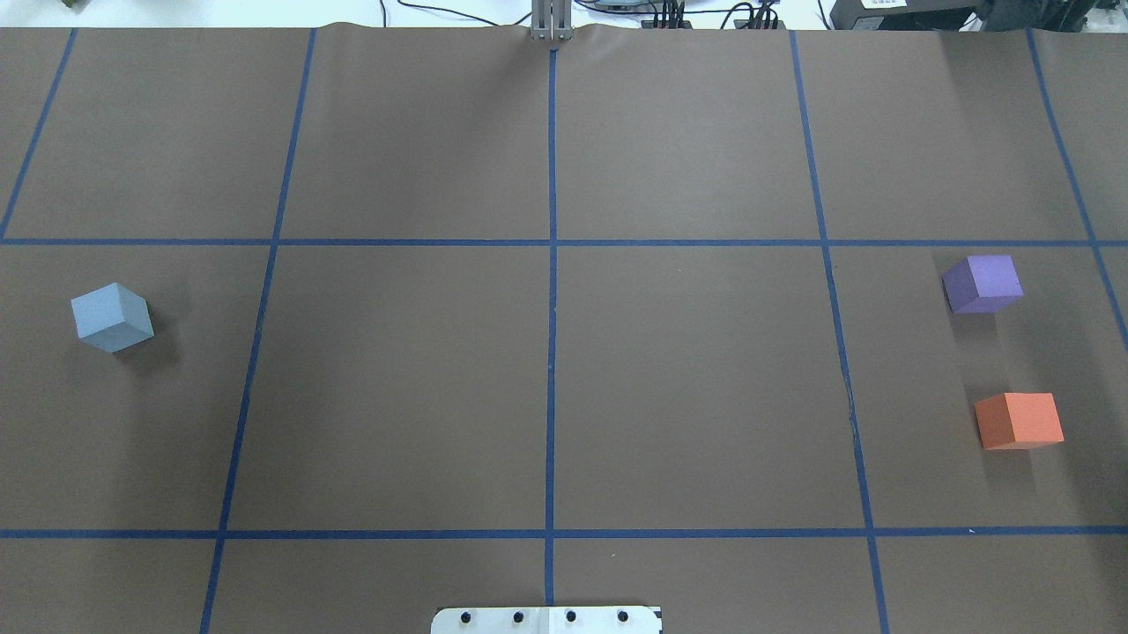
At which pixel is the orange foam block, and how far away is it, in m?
(1007, 420), 0.759 m
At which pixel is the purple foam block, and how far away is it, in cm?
(975, 284), 82.1 cm
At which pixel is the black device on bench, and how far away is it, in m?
(951, 15), 1.133 m
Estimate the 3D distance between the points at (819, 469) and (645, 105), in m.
0.610
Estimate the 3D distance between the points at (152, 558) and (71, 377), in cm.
28.0
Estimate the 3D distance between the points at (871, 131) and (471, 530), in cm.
85.6
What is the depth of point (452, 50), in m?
1.028
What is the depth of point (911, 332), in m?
0.857
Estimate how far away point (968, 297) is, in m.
0.832
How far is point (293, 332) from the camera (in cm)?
85.1
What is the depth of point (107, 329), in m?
0.784
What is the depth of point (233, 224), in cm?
90.3
